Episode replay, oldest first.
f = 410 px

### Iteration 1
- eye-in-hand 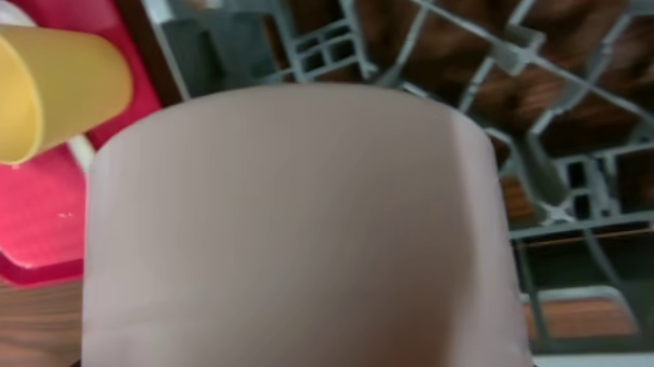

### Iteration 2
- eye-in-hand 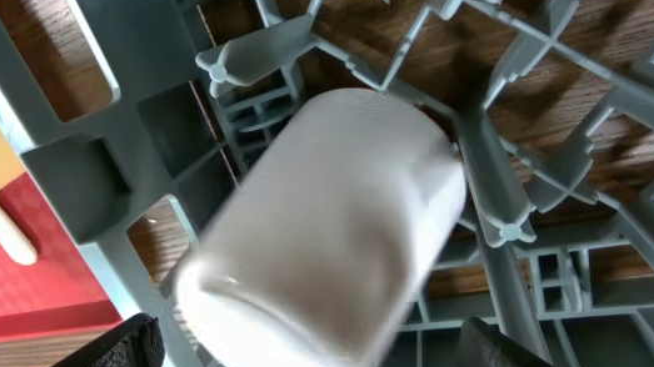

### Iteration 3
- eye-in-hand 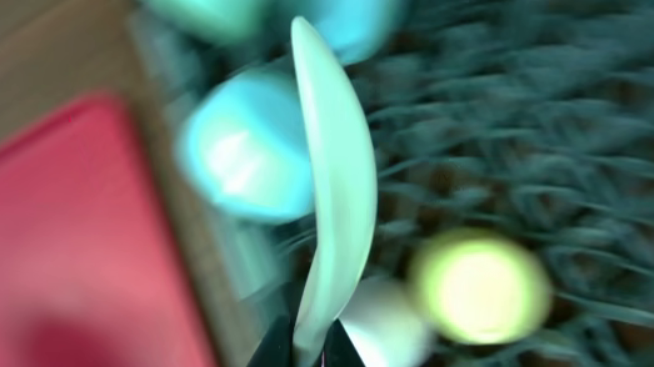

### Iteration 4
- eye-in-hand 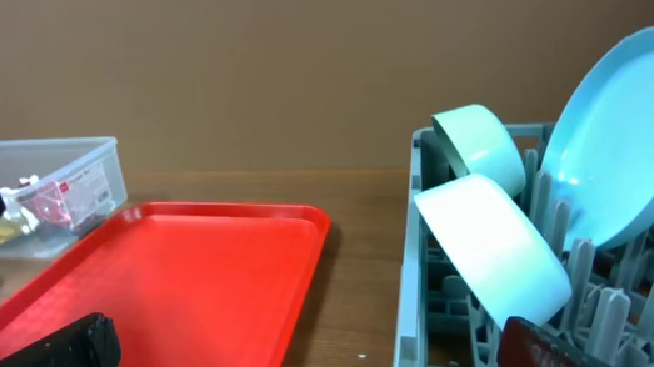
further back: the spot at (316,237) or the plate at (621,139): the spot at (316,237)
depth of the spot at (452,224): 24 centimeters
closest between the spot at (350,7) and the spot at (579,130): the spot at (579,130)
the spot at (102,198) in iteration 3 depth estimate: 41 centimeters
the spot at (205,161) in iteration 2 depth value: 17 centimeters
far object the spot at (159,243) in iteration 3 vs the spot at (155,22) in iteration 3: the spot at (159,243) in iteration 3
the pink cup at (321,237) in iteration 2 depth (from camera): 10 centimeters
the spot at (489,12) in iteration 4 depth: 52 centimeters
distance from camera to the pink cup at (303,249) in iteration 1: 5 centimeters
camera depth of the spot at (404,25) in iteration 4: 54 centimeters
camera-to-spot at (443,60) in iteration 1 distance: 21 centimeters
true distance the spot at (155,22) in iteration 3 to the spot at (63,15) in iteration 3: 24 centimeters
